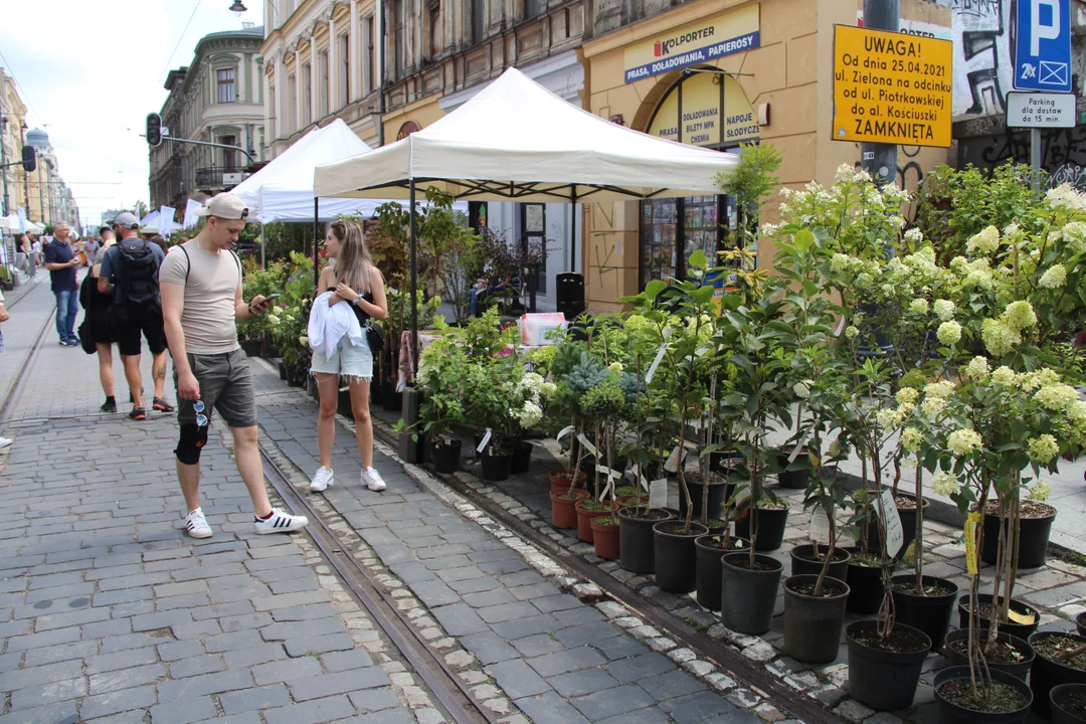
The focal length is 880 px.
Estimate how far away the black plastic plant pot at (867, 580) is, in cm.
402.3
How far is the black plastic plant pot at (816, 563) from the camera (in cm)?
395.1
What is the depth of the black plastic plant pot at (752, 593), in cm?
378.9
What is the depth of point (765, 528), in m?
4.836
